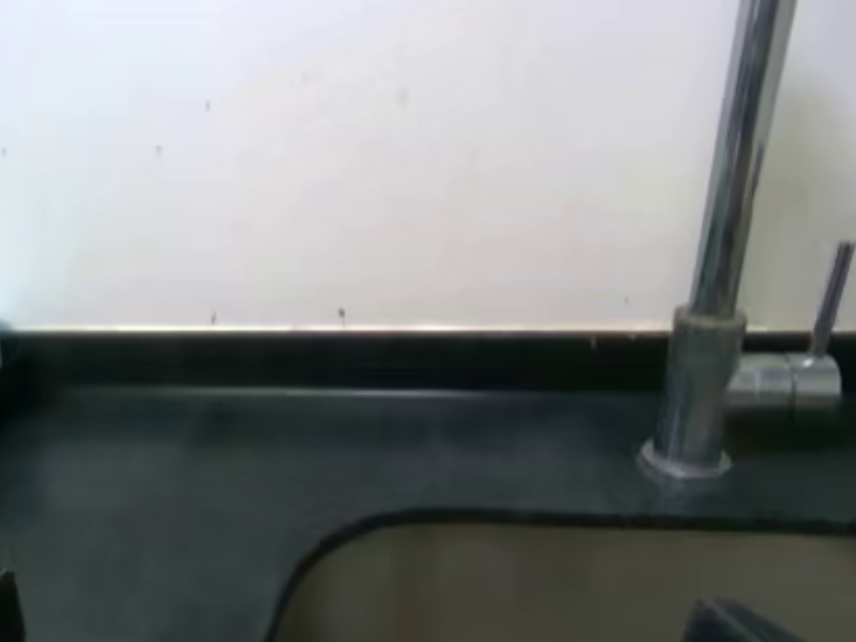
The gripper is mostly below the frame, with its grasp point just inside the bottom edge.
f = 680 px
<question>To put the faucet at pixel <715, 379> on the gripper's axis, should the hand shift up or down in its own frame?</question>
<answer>Down.</answer>
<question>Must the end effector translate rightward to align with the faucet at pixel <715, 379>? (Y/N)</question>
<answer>Y.</answer>
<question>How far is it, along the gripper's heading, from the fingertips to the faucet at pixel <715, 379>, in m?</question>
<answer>0.25m.</answer>
